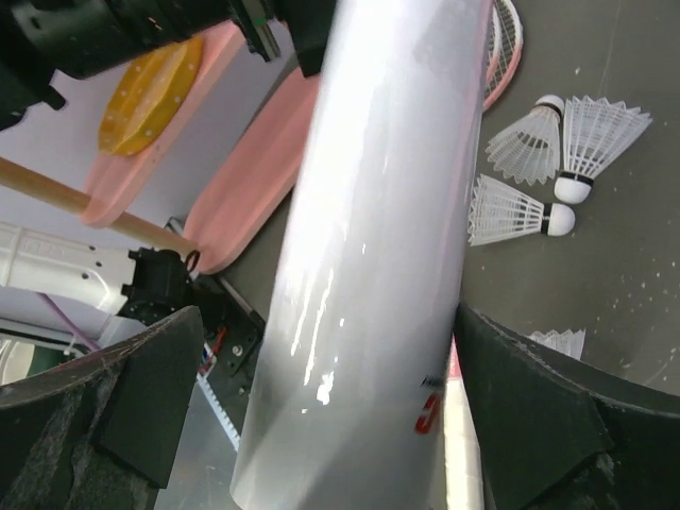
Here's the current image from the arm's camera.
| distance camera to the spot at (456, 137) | 5.3 inches |
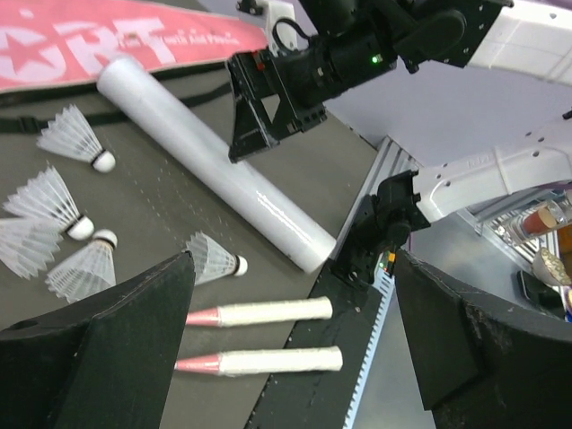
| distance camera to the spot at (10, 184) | 15.6 inches |
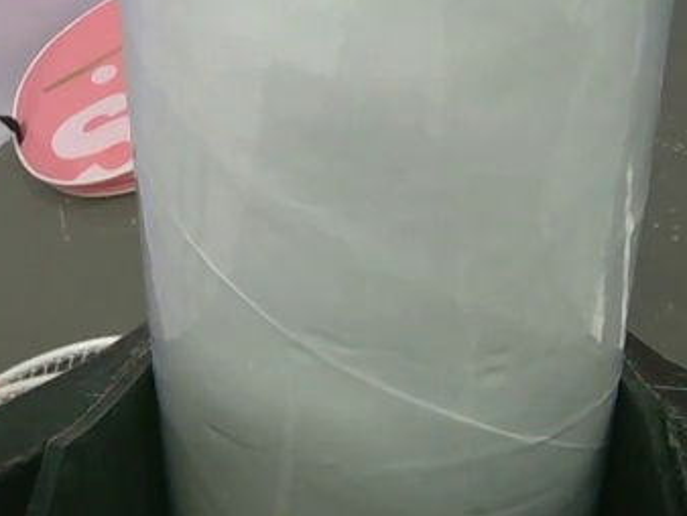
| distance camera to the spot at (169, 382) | 3.7 inches |
